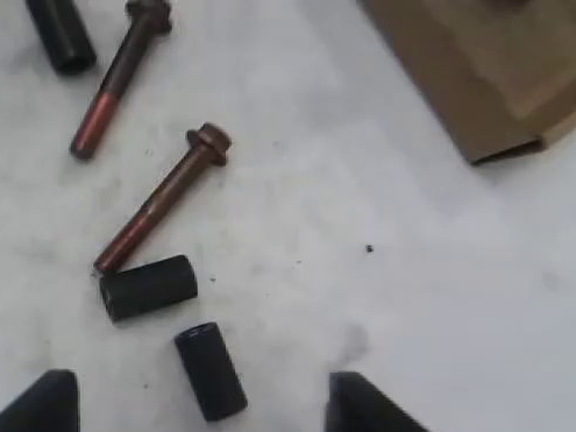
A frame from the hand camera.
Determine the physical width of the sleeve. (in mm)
17
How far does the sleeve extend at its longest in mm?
36
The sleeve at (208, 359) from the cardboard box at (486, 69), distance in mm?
200
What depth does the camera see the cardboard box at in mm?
284
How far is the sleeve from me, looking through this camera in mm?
222
